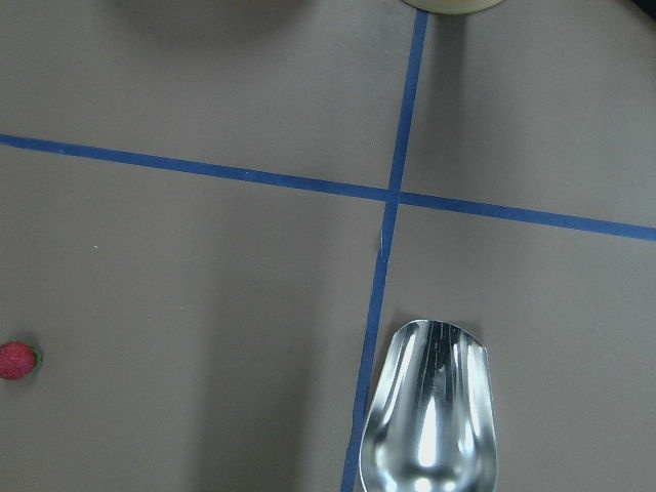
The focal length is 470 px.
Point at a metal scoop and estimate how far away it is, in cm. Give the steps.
Position in the image: (428, 441)
Edge pixels: (371, 405), (491, 405)
Apparent size = 491 - 371 = 120 px
True size ≈ 8.9 cm
Distance from the camera = focal length × true size / apparent size = 470 × 8.9 / 120 = 34.9 cm
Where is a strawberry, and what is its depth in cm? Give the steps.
Position in the image: (18, 358)
Edge pixels: (20, 342), (20, 377)
Apparent size = 377 - 342 = 35 px
True size ≈ 2.8 cm
Distance from the camera = focal length × true size / apparent size = 470 × 2.8 / 35 = 37.6 cm
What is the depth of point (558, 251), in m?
0.375
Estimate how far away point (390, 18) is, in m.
0.397
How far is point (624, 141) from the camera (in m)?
0.377
